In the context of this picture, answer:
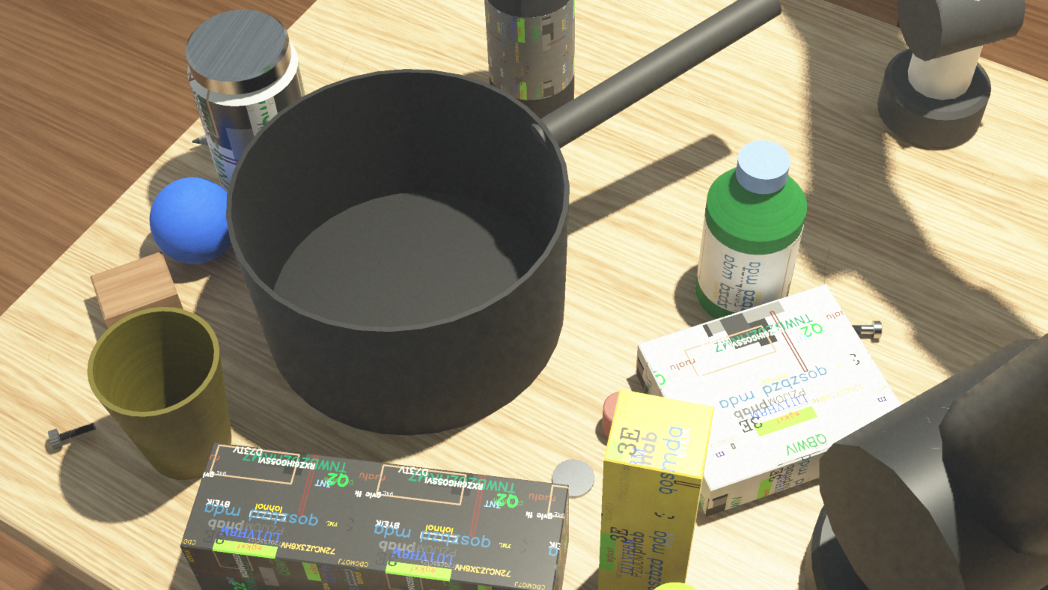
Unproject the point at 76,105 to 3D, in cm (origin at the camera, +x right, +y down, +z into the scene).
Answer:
(-65.2, -27.7, 200.5)

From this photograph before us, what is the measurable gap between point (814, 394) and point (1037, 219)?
0.774ft

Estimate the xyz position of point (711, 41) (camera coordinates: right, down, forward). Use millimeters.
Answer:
(115, -155, 843)

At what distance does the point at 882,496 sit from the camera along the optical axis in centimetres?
64.1

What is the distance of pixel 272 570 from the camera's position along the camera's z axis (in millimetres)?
729

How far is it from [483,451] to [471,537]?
115mm

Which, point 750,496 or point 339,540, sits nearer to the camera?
point 339,540

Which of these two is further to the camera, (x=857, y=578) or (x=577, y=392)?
(x=577, y=392)

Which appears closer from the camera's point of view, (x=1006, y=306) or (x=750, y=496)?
(x=750, y=496)

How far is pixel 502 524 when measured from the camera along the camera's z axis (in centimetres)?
72.3

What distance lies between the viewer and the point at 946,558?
0.612 metres

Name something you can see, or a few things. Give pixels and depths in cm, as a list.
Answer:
- box [651,490]: 63.3 cm
- bolt [870,329]: 86.4 cm

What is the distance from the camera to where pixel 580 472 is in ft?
2.677

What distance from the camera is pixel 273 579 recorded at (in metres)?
0.738

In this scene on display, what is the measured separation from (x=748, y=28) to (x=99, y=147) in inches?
52.43

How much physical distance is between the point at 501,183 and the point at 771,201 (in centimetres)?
19.5

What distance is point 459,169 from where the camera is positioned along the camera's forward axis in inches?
36.28

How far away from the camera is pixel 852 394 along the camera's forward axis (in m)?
0.807
